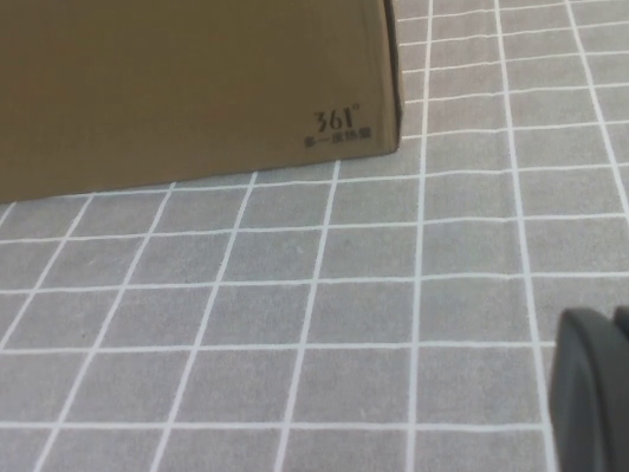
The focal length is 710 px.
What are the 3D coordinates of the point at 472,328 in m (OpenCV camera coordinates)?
(0.065, 0.038, 0.294)

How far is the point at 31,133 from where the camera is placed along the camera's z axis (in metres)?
0.392

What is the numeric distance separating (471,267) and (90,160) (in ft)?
0.726

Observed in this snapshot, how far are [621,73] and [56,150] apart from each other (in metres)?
0.330

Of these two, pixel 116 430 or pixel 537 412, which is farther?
pixel 116 430

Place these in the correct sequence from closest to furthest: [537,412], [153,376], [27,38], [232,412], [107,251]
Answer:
[537,412] < [232,412] < [153,376] < [27,38] < [107,251]

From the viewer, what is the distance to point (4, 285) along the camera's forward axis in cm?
36.9

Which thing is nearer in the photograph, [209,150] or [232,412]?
[232,412]

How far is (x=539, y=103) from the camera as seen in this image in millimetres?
412

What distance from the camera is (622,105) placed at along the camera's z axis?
39.7cm

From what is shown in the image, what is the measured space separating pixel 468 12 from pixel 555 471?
0.368 m

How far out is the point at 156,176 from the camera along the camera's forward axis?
411 mm

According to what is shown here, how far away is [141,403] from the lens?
0.967ft

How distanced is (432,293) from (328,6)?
0.144 m

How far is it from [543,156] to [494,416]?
6.50 inches

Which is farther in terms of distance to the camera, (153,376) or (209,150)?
(209,150)

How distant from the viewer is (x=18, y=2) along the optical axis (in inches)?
13.31

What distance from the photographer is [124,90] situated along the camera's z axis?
0.370 meters

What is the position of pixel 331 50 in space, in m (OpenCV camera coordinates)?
(0.009, -0.092, 0.352)

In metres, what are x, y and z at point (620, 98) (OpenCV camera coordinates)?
(0.173, -0.078, 0.402)

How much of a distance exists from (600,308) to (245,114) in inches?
7.91

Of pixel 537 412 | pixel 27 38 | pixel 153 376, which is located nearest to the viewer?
pixel 537 412

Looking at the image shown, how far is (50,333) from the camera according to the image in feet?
1.102
